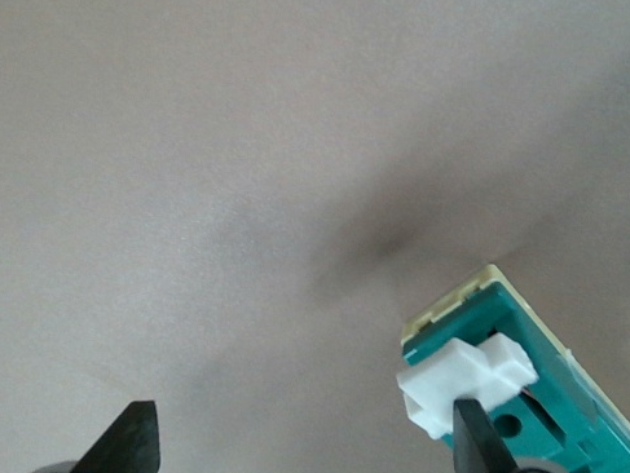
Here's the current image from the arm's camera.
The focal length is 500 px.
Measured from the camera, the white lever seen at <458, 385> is 15 cm away.
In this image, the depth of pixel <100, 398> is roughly 25 cm.
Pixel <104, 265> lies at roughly 23 cm from the camera.
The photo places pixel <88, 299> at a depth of 24 cm.
